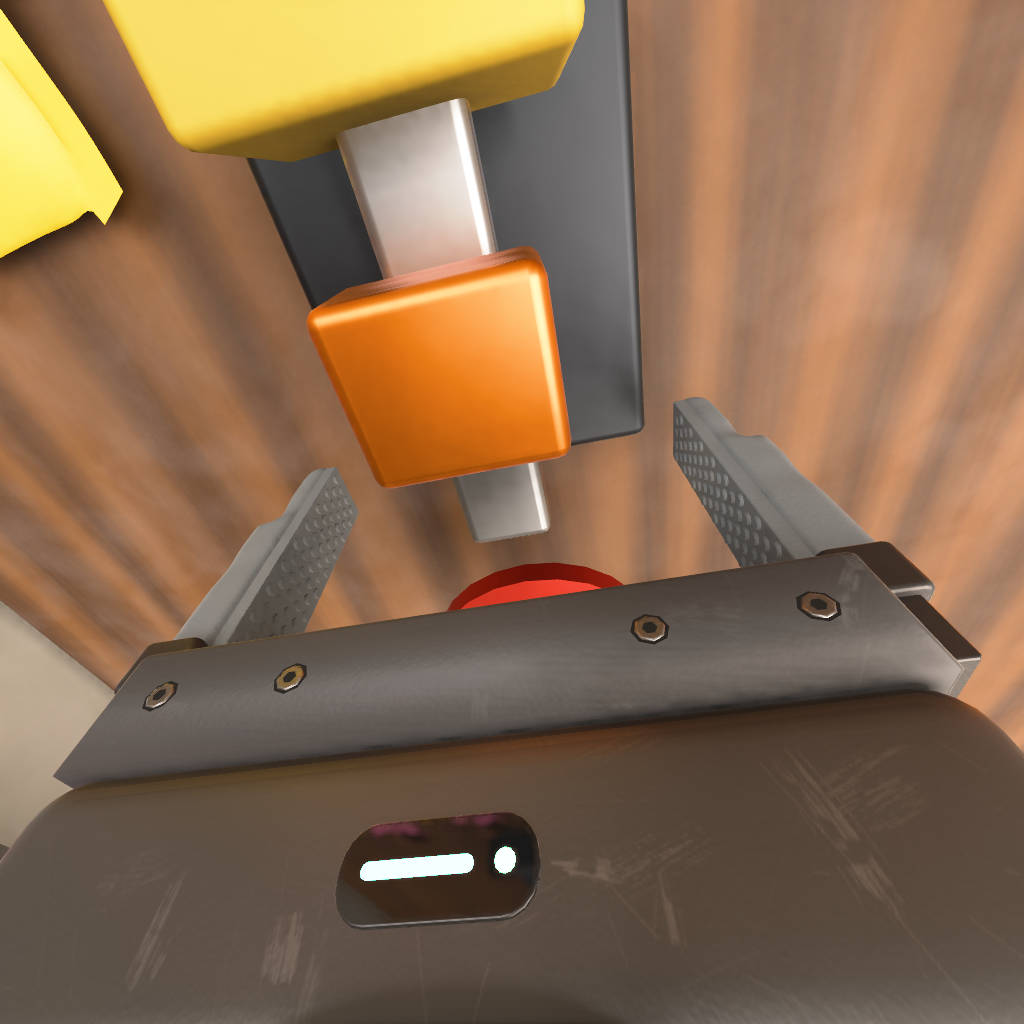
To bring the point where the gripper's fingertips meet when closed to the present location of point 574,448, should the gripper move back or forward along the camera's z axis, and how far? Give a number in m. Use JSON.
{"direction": "forward", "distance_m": 0.042}

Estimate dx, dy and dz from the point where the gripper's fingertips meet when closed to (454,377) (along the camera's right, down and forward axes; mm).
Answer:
(-7, -6, -75)

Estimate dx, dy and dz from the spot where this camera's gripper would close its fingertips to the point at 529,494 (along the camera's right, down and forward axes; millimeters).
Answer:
(7, 12, -31)

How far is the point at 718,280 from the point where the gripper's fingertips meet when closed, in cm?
9.7

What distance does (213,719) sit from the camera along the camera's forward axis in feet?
0.20

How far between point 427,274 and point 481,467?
0.113 ft

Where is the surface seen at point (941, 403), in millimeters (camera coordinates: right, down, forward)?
(173, -44, 182)

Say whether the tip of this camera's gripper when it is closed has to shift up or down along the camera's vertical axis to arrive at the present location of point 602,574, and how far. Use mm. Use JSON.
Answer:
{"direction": "down", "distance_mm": 38}

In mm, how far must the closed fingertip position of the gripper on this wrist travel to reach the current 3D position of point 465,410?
72

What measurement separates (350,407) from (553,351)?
3.7 cm

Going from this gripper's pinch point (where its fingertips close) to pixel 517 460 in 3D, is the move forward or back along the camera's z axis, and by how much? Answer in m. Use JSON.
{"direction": "back", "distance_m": 0.065}

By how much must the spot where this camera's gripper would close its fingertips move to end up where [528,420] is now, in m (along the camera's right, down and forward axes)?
(0.006, 0.001, -0.070)

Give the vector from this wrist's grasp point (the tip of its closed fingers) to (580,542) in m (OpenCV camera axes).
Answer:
(0.037, 0.032, 0.072)

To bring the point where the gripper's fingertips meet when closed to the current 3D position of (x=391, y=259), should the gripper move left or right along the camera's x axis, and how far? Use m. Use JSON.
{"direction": "left", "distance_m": 0.021}

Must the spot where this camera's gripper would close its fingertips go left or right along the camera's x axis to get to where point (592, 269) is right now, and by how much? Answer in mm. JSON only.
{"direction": "right", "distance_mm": 26}

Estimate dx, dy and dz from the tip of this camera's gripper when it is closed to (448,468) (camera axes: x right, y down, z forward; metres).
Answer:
(-0.010, 0.009, -0.064)

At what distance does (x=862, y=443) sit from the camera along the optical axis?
0.19 metres

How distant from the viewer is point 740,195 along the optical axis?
14.2 cm

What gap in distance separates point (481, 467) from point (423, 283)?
33 mm

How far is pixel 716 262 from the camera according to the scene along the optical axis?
0.501ft
